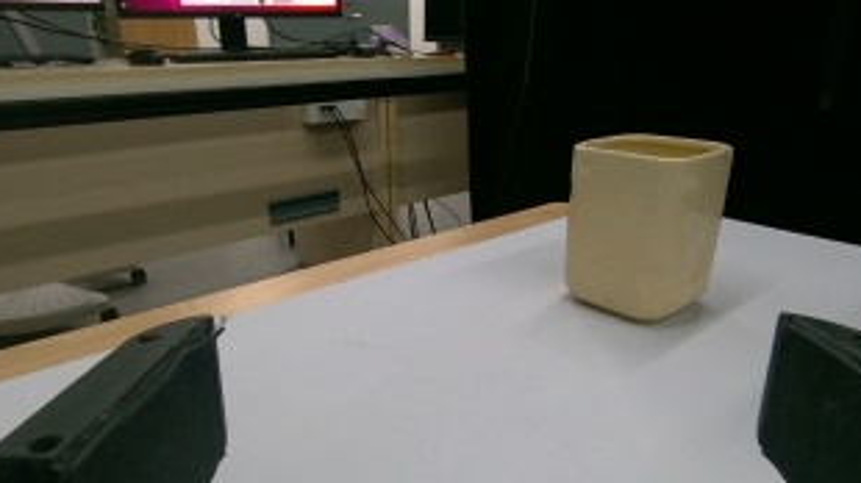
So the gripper opens to 20 cm. Is the cup too wide for it? Return a boolean.
False

Centring the cup horizontally in the frame: does it need to travel right or left?
left

